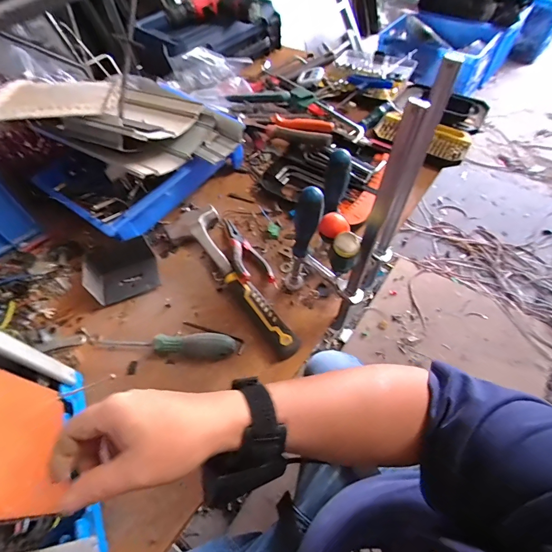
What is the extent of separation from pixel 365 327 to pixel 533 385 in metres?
0.524

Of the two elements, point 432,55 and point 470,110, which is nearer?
point 470,110

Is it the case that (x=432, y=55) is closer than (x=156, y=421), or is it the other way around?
(x=156, y=421)

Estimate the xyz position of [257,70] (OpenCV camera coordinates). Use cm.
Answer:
(-4.5, -49.6, 79.5)

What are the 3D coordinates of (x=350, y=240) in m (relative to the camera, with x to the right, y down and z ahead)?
(0.072, -0.034, 0.321)

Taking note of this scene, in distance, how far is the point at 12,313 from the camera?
0.498 metres

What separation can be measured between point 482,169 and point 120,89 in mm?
1572

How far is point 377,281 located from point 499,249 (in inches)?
19.72

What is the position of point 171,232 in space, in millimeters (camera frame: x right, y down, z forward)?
(-171, -72, 540)

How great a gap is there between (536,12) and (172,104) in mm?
2002

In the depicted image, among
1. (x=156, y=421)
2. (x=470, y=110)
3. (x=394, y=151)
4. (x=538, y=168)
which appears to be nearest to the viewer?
(x=156, y=421)

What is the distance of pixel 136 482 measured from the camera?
0.217 metres

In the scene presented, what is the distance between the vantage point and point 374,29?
2258 mm

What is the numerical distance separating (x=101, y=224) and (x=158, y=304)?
0.142m

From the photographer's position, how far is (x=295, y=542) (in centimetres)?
46.2

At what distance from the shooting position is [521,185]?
1.414m

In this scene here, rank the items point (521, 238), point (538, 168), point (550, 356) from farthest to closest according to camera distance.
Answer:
point (538, 168) > point (521, 238) > point (550, 356)

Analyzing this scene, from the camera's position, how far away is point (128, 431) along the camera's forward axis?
0.740 ft

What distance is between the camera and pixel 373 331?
1.156m

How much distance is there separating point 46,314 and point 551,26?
251.5 cm

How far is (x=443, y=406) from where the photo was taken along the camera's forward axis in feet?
0.891

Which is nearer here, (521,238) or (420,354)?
(420,354)

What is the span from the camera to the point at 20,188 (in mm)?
606
